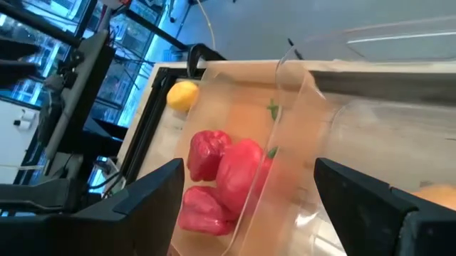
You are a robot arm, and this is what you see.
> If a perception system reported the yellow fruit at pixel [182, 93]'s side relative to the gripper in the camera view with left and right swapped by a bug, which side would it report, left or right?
right
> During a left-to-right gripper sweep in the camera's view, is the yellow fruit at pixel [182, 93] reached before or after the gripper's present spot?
before
